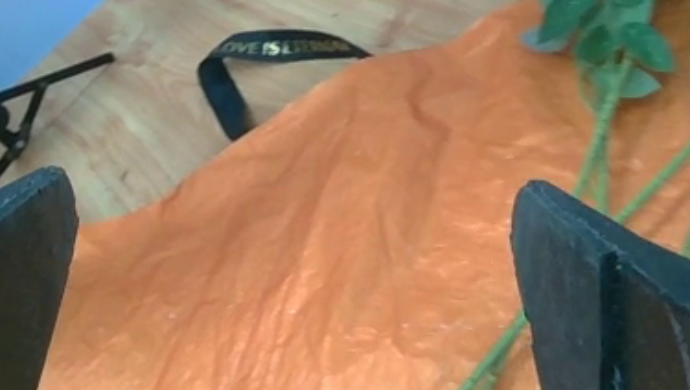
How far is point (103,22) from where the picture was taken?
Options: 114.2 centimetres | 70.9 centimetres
70.9 centimetres
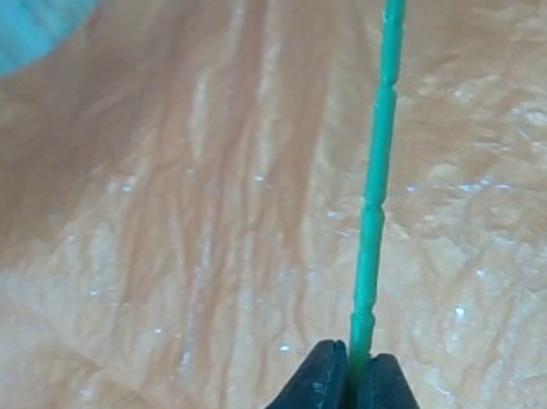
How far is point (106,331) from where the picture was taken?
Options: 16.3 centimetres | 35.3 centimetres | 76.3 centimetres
35.3 centimetres
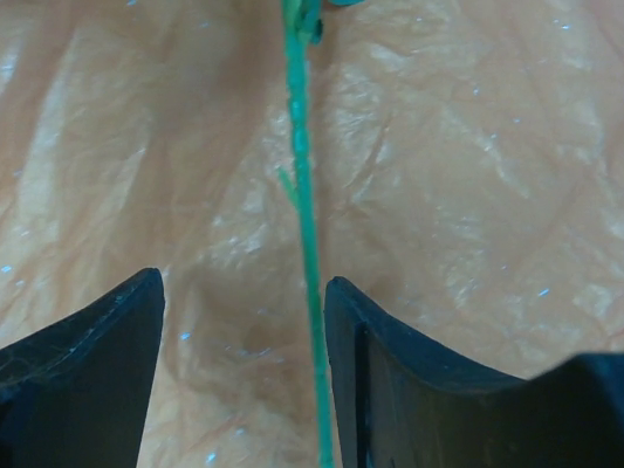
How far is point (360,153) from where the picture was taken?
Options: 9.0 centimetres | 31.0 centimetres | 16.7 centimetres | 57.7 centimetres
16.7 centimetres
